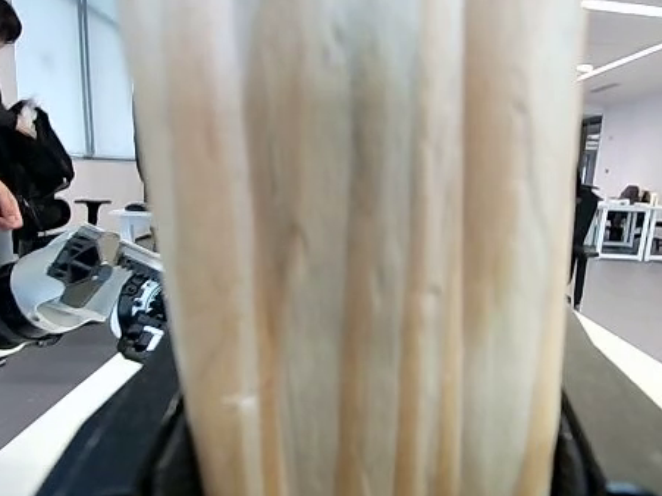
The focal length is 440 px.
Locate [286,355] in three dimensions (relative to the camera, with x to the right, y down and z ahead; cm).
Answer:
(-0.6, 1.4, 5.9)

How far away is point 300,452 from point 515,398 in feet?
0.096

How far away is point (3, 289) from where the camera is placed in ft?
1.022

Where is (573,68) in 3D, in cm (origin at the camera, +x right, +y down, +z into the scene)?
(3.0, -2.2, 5.4)

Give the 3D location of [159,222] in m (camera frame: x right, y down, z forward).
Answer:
(-0.023, -0.003, 0.063)

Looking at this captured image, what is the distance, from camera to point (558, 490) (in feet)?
0.176

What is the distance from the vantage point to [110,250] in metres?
0.290

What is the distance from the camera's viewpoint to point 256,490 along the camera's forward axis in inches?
2.38

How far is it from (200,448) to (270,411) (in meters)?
0.011

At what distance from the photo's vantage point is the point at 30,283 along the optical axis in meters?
0.301

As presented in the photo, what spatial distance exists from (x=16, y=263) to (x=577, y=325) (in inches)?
13.76

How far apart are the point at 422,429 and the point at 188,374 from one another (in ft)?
0.104

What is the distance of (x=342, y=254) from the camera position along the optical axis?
0.191ft

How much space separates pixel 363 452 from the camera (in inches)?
2.27

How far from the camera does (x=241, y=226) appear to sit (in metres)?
0.061

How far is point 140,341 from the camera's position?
0.889 feet
